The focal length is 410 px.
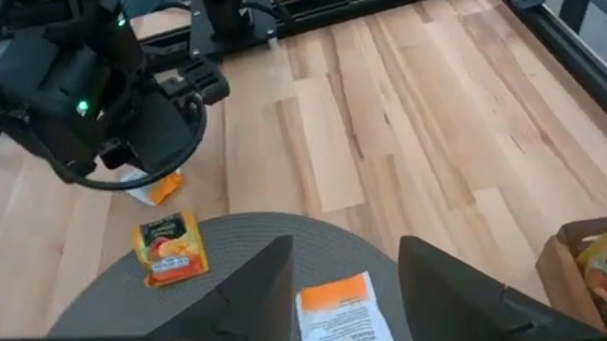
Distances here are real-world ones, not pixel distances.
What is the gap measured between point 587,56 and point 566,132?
10.1 cm

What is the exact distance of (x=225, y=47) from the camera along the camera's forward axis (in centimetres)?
58.0

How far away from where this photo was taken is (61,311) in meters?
0.39

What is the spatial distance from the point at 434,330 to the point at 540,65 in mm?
471

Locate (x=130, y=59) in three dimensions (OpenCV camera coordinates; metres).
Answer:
(-0.139, -0.089, 0.335)

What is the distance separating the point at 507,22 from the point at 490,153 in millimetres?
219

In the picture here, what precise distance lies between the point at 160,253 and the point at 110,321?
0.238 feet

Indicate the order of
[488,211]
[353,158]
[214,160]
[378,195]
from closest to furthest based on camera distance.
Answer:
[488,211]
[378,195]
[353,158]
[214,160]

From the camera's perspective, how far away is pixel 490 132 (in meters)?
0.41

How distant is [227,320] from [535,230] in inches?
13.69

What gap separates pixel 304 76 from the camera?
0.53 meters

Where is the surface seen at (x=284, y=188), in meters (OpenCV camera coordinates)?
(-0.019, 0.019, 0.425)

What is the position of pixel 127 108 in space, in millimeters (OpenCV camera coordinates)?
(-147, -52, 349)

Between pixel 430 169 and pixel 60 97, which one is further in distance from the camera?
pixel 430 169

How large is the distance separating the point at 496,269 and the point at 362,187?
0.14 metres

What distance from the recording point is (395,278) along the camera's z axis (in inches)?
13.31

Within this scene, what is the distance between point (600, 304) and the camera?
25.3 cm

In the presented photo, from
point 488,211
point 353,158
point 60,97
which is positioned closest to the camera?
point 60,97

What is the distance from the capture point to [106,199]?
46.9 centimetres

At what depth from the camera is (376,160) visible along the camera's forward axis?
423 mm

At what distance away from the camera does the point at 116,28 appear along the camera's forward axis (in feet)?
1.02

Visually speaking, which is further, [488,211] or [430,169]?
[430,169]

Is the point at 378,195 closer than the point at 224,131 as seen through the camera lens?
Yes
